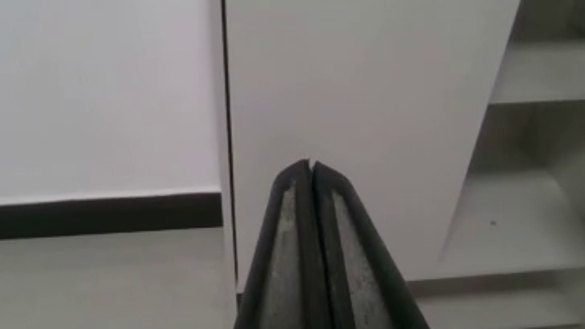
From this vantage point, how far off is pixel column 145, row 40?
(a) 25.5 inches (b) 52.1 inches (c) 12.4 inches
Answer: a
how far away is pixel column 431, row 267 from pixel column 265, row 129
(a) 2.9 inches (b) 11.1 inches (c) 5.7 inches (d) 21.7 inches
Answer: b
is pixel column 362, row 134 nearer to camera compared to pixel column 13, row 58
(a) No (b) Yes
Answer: b
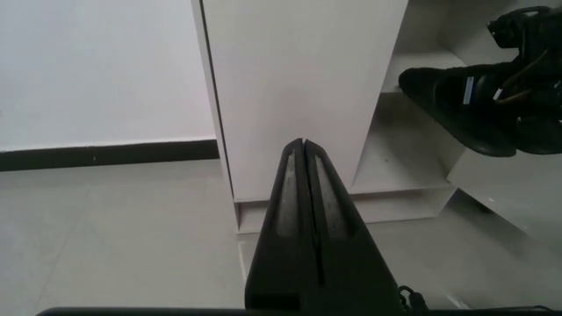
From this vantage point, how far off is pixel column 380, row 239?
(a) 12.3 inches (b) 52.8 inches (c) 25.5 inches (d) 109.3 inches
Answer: c
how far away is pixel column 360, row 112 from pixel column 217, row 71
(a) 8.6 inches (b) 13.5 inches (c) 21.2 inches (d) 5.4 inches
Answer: a
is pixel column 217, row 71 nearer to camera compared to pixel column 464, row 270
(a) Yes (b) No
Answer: a
